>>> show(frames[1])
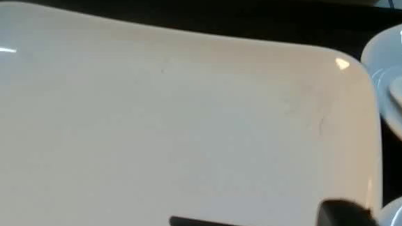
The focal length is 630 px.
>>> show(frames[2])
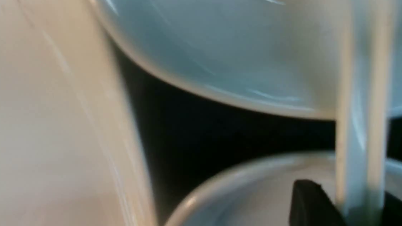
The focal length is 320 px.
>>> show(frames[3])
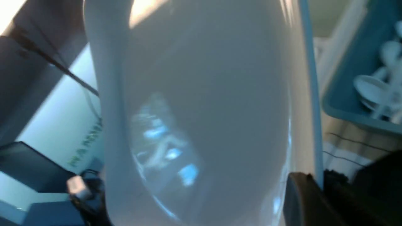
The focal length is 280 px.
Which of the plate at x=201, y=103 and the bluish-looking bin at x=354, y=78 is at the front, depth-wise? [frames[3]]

the plate

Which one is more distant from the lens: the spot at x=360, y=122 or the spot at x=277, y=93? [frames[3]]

the spot at x=360, y=122

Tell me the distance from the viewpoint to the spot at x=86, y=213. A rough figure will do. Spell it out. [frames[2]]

six inches

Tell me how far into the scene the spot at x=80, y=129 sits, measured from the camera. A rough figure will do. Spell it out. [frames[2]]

five inches

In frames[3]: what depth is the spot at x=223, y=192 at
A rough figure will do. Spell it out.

eight inches

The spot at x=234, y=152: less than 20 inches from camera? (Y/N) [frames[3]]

Y

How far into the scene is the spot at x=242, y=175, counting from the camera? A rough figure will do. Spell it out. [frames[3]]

eight inches

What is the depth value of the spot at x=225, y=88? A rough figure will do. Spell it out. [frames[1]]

fourteen inches

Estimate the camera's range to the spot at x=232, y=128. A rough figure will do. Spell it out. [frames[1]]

thirteen inches

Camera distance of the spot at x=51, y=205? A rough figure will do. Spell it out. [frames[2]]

six inches

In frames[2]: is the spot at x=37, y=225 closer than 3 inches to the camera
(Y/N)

N

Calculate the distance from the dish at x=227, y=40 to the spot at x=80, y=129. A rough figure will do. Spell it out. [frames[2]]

three inches

